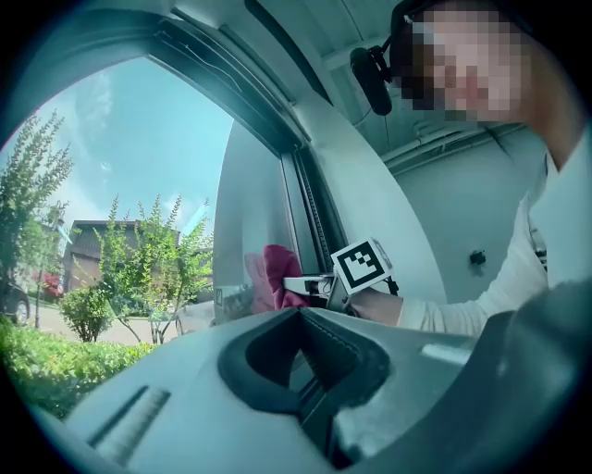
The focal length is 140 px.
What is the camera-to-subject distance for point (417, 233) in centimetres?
31.2

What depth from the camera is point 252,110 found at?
0.372 metres

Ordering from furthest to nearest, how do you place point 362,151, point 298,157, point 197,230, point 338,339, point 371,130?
point 197,230, point 371,130, point 298,157, point 362,151, point 338,339

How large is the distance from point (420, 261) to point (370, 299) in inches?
9.26

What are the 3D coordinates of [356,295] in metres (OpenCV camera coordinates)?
(0.094, 0.092, 0.200)

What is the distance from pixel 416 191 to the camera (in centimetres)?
156.3

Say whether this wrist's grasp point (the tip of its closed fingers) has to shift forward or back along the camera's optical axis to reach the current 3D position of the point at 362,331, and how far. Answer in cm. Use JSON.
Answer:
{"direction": "back", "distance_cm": 4.7}

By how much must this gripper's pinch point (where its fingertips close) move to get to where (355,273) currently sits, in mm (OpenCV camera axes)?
(75, -2, 75)

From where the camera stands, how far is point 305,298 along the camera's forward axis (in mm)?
251

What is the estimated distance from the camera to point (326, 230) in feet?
1.370

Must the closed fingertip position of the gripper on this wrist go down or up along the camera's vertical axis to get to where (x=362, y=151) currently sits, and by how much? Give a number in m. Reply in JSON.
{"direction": "up", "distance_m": 0.380}

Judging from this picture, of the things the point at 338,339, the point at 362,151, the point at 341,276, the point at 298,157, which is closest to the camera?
the point at 338,339

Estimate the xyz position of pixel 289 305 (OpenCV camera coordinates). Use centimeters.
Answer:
(-1.5, 12.9, 25.0)

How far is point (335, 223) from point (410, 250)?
0.231 m

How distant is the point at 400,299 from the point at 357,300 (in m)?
0.074

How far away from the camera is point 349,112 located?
1167mm

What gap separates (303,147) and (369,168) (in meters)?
0.313

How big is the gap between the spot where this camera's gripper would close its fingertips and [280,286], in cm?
17.0

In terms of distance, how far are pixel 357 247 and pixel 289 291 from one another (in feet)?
0.490

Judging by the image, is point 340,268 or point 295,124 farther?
point 295,124

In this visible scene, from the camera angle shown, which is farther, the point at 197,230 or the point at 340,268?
the point at 197,230

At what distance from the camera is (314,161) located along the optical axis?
55.0cm

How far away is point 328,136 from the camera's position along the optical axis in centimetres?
56.3

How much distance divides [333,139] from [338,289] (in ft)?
2.078

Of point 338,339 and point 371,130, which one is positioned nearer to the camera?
point 338,339

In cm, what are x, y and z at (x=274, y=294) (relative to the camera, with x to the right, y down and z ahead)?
(-4.4, 11.3, 25.9)

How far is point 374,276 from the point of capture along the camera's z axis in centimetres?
17.4
